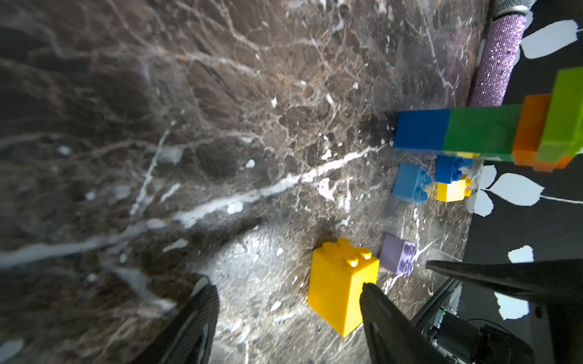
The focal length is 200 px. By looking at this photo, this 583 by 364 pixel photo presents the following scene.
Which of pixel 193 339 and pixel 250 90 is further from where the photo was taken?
pixel 250 90

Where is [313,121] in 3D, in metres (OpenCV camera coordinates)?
(0.016, -0.031, 0.122)

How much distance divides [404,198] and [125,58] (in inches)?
8.92

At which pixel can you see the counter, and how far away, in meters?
(221,110), 0.087 meters

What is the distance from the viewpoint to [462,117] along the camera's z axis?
15.4cm

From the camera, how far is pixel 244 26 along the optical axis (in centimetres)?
8.7

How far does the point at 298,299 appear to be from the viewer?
5.49 inches

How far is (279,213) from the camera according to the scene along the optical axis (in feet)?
0.381

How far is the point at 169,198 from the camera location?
3.13 inches

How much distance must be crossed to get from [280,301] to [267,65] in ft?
0.417

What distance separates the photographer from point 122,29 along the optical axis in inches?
2.49

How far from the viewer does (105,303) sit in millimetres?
72

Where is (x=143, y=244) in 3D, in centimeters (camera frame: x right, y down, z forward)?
(-5.3, 2.4, 7.6)

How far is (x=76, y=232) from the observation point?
6.4 cm

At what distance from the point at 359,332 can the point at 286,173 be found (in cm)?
19.8

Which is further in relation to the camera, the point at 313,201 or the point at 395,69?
the point at 395,69

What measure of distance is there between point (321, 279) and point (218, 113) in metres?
0.113

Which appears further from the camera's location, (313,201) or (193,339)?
(313,201)
